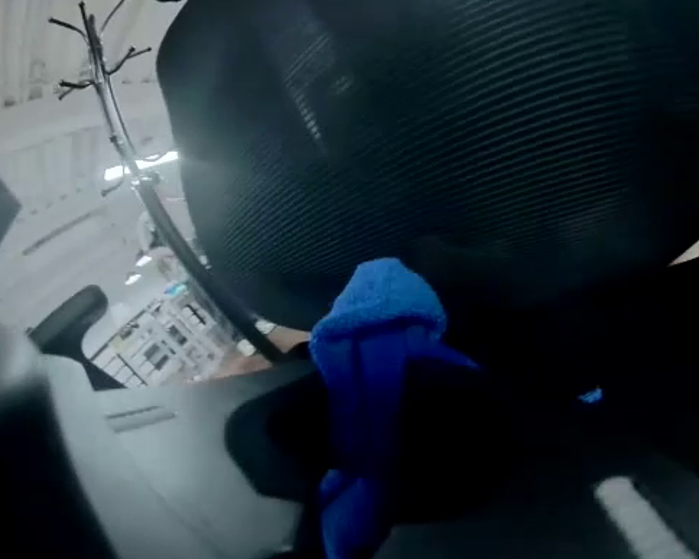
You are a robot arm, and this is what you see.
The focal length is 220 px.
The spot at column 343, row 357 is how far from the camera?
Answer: Around 88 millimetres.
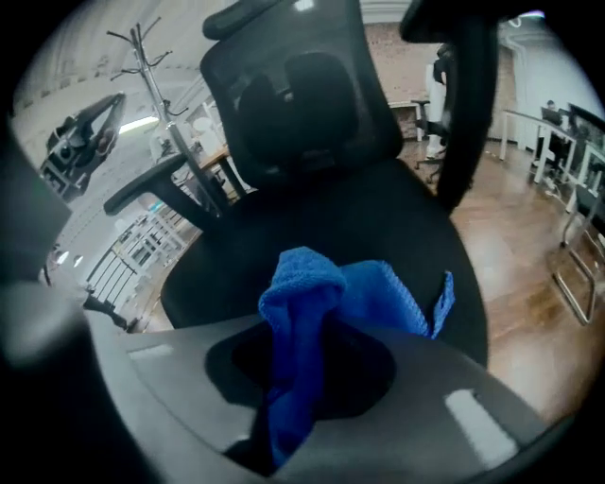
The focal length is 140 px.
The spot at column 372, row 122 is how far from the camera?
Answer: Around 259 millimetres.
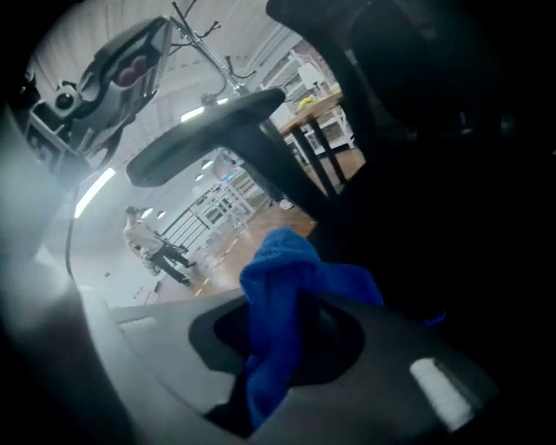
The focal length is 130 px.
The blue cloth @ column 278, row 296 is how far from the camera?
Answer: Around 83 millimetres.
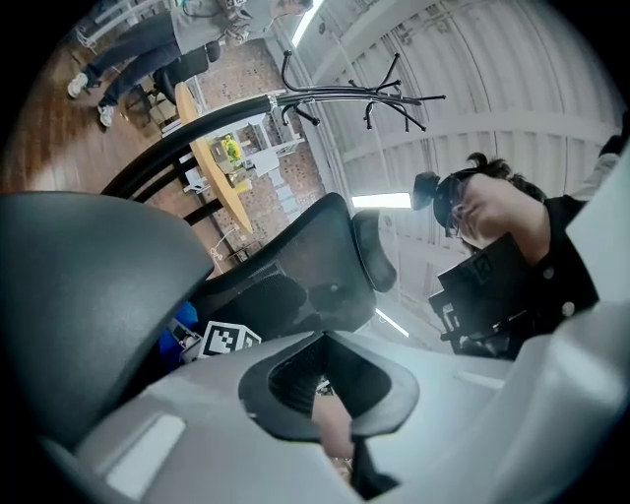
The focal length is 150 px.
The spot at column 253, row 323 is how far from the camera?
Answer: Around 327 millimetres.
